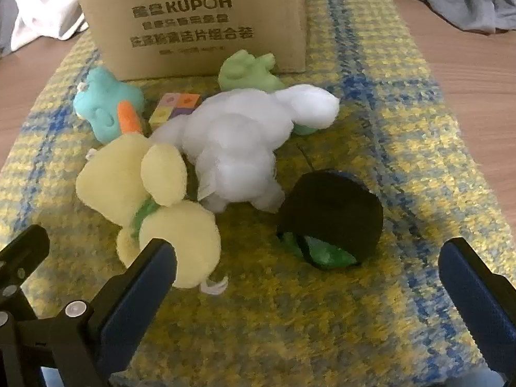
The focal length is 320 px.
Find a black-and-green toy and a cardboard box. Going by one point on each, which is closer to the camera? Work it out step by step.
Black-and-green toy: at (330, 221), depth ≈ 16.2 cm
Cardboard box: at (198, 5), depth ≈ 25.7 cm
Compare the depths: 16.2 < 25.7
Closer: black-and-green toy
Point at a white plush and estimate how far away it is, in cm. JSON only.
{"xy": [245, 135], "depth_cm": 19.4}
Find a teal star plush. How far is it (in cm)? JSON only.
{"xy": [107, 107], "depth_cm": 23.2}
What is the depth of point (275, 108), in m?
0.221
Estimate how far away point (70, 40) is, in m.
0.444
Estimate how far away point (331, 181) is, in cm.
17.4
